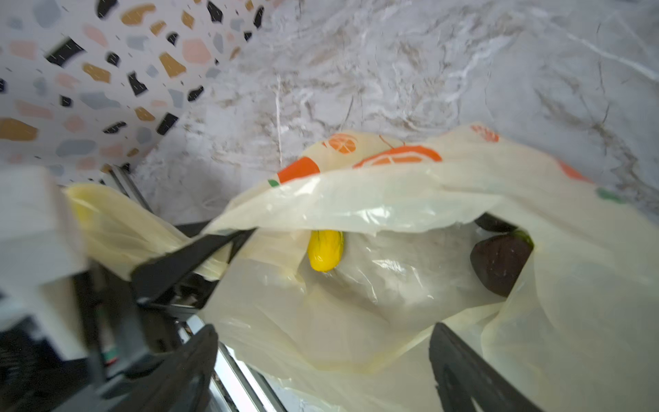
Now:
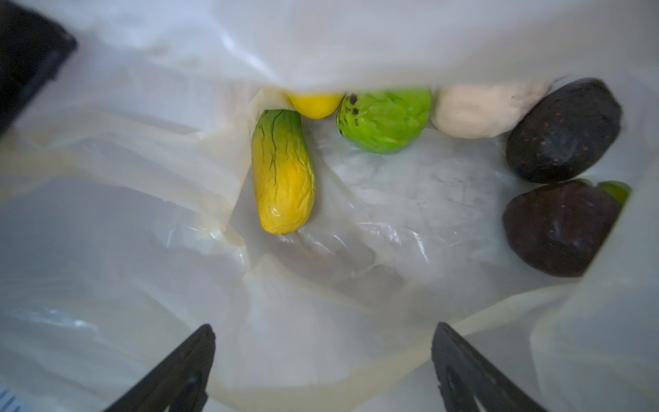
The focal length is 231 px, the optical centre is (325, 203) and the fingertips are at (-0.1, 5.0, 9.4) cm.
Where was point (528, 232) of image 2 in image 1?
[482, 268]
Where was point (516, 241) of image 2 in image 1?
[478, 273]
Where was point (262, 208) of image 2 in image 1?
[312, 257]
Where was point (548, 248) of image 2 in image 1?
[492, 278]
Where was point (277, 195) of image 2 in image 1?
[320, 248]
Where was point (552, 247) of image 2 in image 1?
[494, 278]
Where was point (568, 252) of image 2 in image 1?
[501, 281]
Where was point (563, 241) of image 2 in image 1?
[498, 274]
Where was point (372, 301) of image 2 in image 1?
[384, 313]
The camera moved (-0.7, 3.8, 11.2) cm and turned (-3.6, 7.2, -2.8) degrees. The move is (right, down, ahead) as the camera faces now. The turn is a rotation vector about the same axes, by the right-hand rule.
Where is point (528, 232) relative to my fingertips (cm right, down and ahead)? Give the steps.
Same point in image 1: (482, 268)
Lens distortion: small
With the camera's turn undone = (482, 268) rotated by (3.6, -7.2, 2.8) degrees = (438, 255)
Parallax in x = 438 - 528 = -90 px
Pixels from centre = 438 - 325 = 113 px
Depth = (focal length * move right - pixels from centre * move ahead) / parallax = (231 * (-0.7) - 113 * 11.2) / (-90) = (-161.7 - 1265.6) / (-90) = -1427.3 / (-90) = 15.9 cm
Right of the camera ≈ 14.1 cm
Down from the camera ≈ 1.9 cm
From the fingertips = (right, down, depth) - fingertips = (14.1, 1.9, 15.9) - (-0.1, 5.0, 9.4) = (14.2, -3.1, 6.5) cm
Between the fingers? no
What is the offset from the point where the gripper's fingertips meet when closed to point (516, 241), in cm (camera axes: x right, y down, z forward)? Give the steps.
Same point in image 1: (478, 273)
Lens distortion: small
With the camera's turn undone = (478, 273) rotated by (3.6, -7.2, 2.8) degrees = (434, 259)
Parallax in x = 434 - 516 = -82 px
Pixels from centre = 434 - 325 = 109 px
Depth = (focal length * move right - pixels from centre * move ahead) / parallax = (231 * (-0.7) - 109 * 11.2) / (-82) = (-161.7 - 1220.8) / (-82) = -1382.5 / (-82) = 16.9 cm
Right of the camera ≈ 14.1 cm
Down from the camera ≈ 2.6 cm
From the fingertips = (right, down, depth) - fingertips = (14.1, 2.6, 16.9) - (-0.1, 5.0, 9.4) = (14.2, -2.4, 7.5) cm
Between the fingers? no
